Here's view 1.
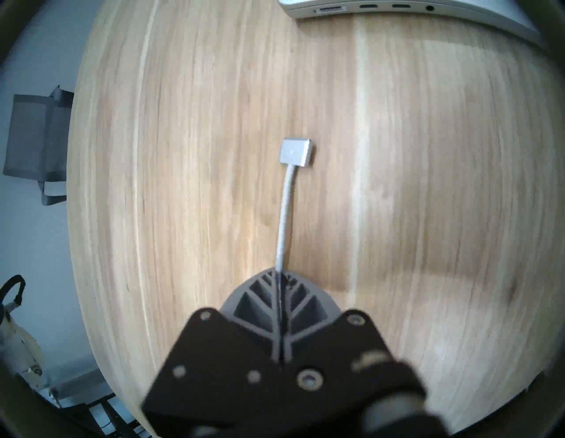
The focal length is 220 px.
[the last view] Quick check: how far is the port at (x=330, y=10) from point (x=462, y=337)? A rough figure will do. 6 inches.
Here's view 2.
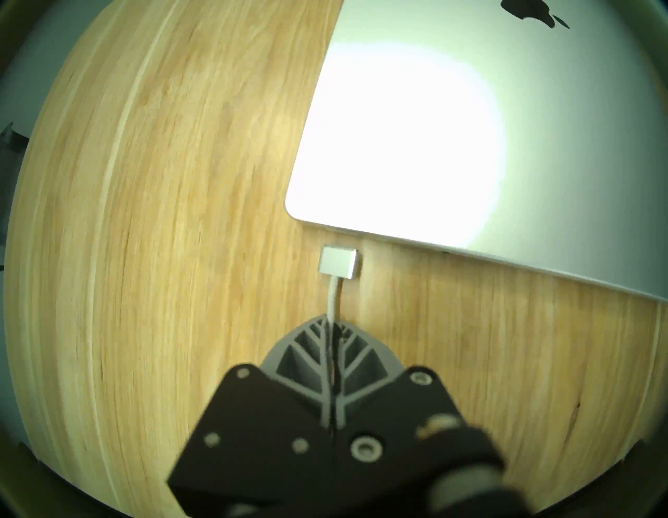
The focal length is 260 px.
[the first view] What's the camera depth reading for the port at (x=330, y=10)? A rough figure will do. 3 inches.
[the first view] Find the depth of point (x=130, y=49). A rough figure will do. 8 inches.
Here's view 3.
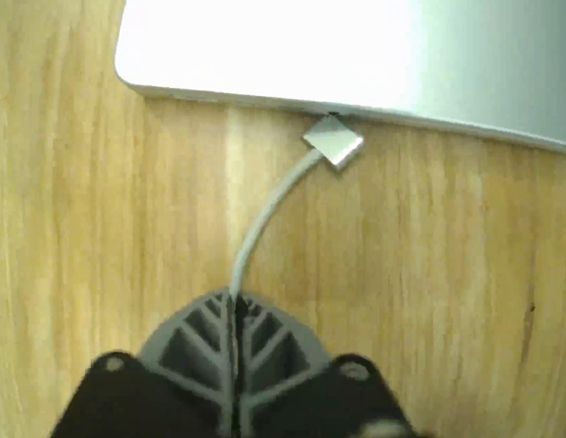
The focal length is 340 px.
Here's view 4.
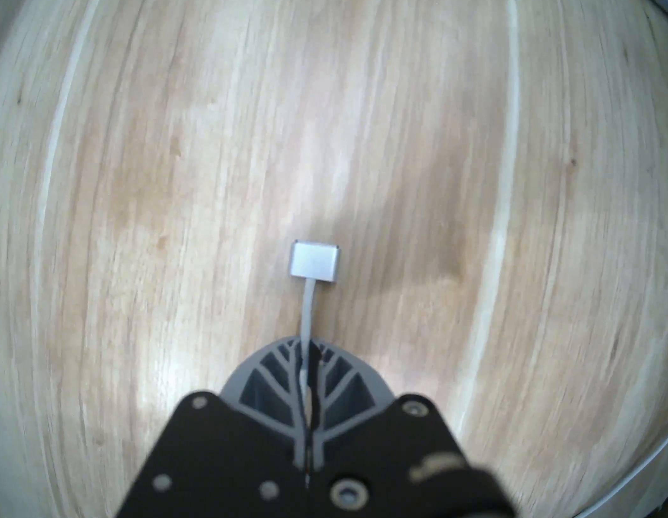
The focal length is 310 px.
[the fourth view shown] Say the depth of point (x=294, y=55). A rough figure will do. 5 inches.
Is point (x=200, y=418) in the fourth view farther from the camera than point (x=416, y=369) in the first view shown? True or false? False.
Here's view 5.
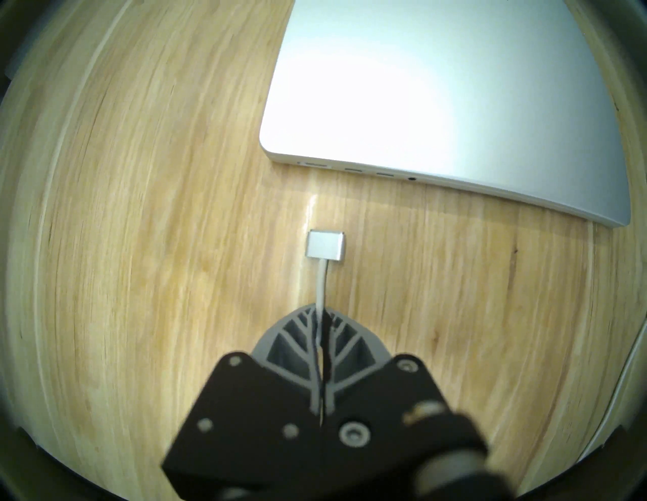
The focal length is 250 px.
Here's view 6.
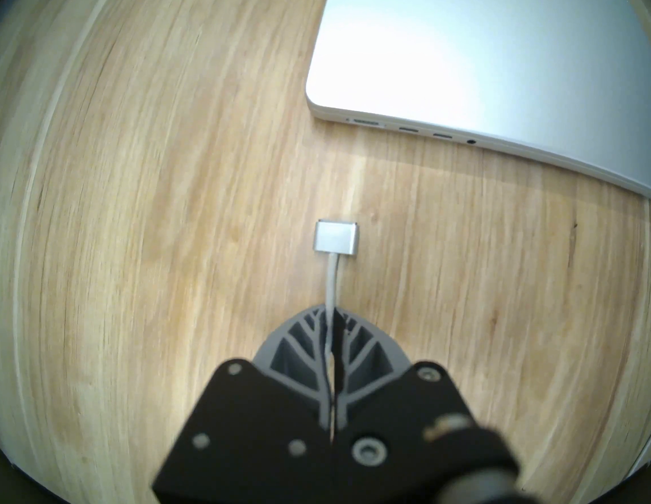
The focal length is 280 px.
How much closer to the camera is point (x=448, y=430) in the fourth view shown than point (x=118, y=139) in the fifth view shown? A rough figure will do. 3 inches.
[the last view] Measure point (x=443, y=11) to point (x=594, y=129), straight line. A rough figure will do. 4 inches.
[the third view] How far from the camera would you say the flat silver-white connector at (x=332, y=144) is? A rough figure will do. 4 inches.
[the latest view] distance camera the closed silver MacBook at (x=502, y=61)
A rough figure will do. 4 inches.
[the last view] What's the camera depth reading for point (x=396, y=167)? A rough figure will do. 5 inches.
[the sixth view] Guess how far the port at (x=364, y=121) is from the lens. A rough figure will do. 4 inches.
